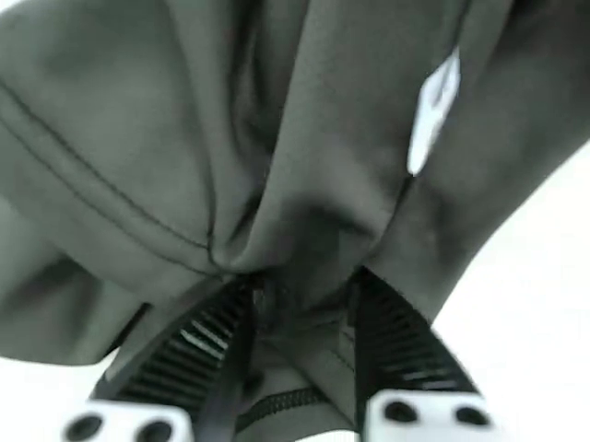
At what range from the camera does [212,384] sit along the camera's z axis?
8.6cm

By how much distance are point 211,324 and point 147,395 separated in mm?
24

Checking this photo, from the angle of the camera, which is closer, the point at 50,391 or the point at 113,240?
the point at 113,240

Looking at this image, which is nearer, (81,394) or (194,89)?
(194,89)

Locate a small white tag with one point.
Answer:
[433, 110]

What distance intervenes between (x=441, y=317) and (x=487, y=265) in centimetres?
2.3

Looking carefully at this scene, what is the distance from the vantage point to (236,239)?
0.125 meters

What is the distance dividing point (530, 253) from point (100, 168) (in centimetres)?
13.0

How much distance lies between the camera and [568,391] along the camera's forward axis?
0.504 feet

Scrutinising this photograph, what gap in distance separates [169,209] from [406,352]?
0.236 ft

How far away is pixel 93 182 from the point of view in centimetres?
11.0

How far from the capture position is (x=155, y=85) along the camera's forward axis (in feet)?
0.352

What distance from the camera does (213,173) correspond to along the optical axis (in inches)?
4.56

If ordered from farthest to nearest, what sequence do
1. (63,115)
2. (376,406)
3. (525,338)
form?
(525,338)
(63,115)
(376,406)

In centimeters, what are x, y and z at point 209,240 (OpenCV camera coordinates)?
(-2.5, 0.6, 12.3)

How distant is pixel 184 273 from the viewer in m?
0.127

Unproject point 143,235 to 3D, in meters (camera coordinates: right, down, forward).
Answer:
(-0.043, 0.004, 0.117)

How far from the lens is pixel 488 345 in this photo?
5.80 inches
